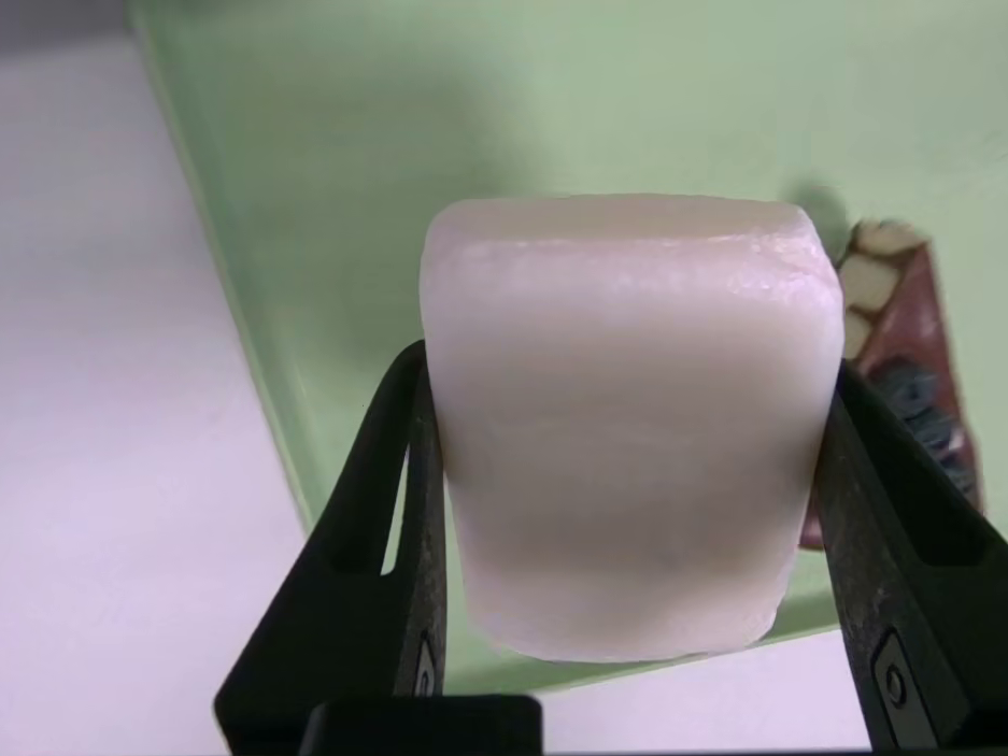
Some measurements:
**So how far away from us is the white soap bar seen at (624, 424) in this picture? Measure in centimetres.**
Approximately 11.1 centimetres.

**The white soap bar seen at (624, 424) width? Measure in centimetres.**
Approximately 6.3 centimetres.

